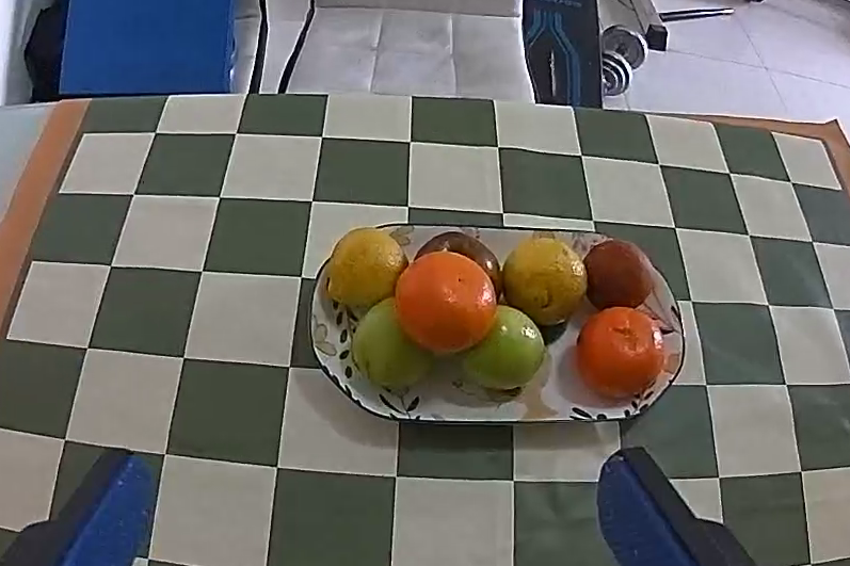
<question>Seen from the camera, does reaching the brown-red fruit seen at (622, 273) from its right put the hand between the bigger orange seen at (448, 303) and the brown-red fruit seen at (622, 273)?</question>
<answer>no</answer>
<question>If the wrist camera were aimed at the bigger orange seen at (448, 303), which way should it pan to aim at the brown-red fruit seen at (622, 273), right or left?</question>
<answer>right</answer>
